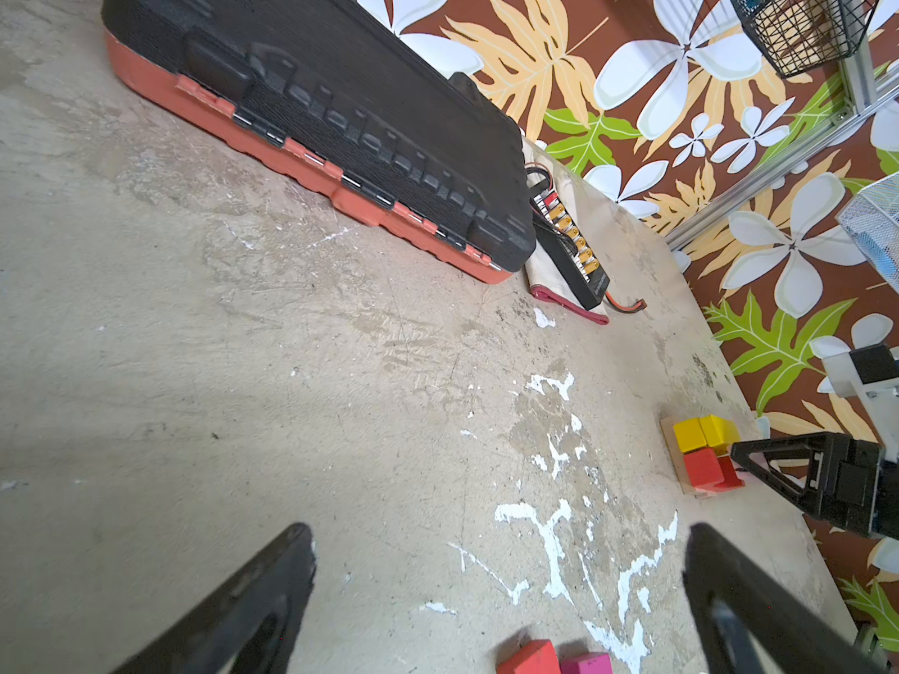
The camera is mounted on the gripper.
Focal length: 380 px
**How far do I shift left or right to line up with the red block at pixel 533,651?**
Looks like 1.9cm right.

**Q: lateral offset of the yellow block at pixel 721,431 from the end effector's fingertips.**
About 22.8cm right, I think.

**From the fingertips, how far forward (along the gripper axis) is the red block at pixel 533,651?**
Roughly 4.5cm.

**What's the approach distance from the fingertips to the yellow block at pixel 721,431?**
23.7cm forward.

